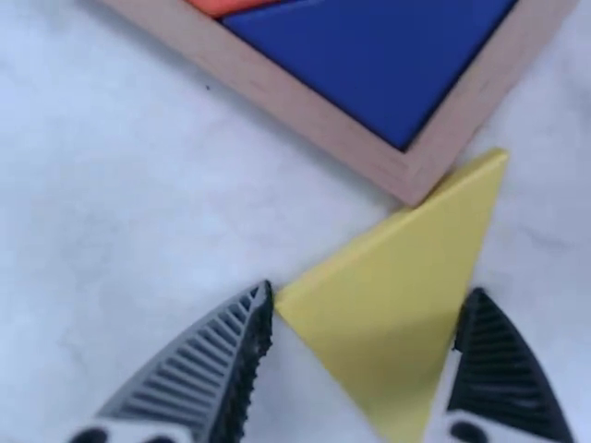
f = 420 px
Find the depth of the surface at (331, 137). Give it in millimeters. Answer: Approximately 102 millimetres
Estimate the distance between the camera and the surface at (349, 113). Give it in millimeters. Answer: Approximately 100 millimetres
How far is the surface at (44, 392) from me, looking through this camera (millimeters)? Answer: Approximately 144 millimetres
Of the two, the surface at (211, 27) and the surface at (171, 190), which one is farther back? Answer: The surface at (171, 190)
